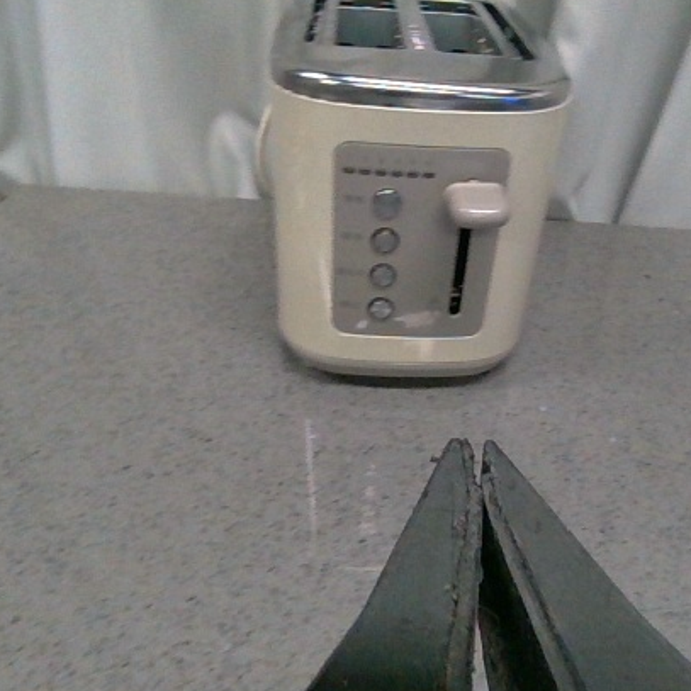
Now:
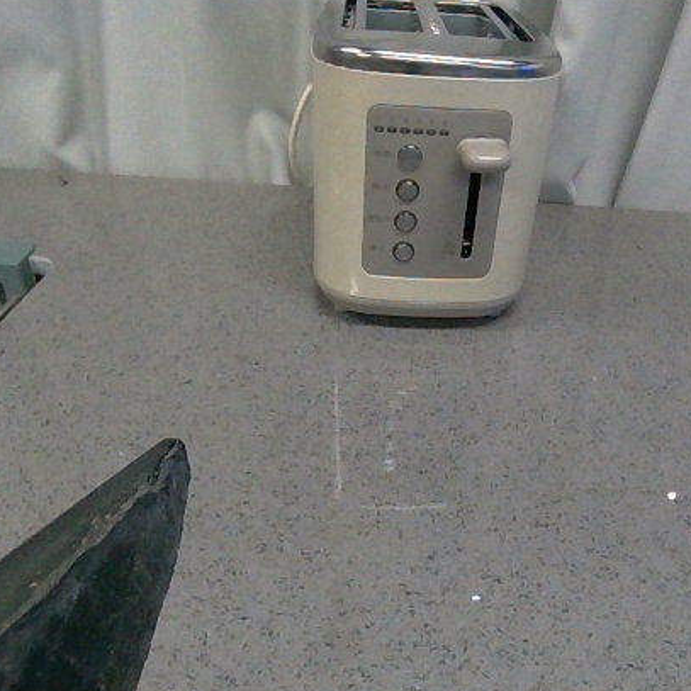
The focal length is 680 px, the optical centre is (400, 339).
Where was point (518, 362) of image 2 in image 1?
[514, 432]
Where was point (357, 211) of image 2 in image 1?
[325, 263]
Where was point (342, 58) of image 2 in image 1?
[304, 85]
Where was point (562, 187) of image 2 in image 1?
[562, 202]
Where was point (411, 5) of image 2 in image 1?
[391, 3]
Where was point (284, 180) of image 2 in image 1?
[251, 193]
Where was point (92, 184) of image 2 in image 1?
[33, 200]
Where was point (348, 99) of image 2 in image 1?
[313, 135]
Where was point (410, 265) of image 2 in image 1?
[388, 323]
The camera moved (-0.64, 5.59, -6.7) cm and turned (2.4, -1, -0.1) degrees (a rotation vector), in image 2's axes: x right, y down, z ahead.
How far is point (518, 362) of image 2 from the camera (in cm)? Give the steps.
Same point in image 1: (514, 432)
Lens distortion: small
Corrected for the turn = (514, 432) rotated by (-2.4, 1, 0.1) degrees = (527, 462)
Disparity in y = 462 − 362 = 100 px
Pixels from centre = 462 − 339 = 123 px
Depth = (focal length × move down − pixels from centre × move ahead) ÷ disparity = (680 × 5.59 − 123 × (-6.7)) ÷ 100 = (3801.2 − (-824.1)) ÷ 100 = 4625.3 ÷ 100 = 46.3 cm
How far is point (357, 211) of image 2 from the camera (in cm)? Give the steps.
Same point in image 1: (325, 263)
Lens distortion: small
Corrected for the turn = (325, 263) rotated by (-2.4, 1, 0.1) degrees = (337, 292)
Disparity in y = 292 − 211 = 81 px
Pixels from centre = 292 − 339 = -47 px
Depth = (focal length × move down − pixels from centre × move ahead) ÷ disparity = (680 × 5.59 − (-47) × (-6.7)) ÷ 81 = (3801.2 − 314.9) ÷ 81 = 3486.3 ÷ 81 = 43.0 cm
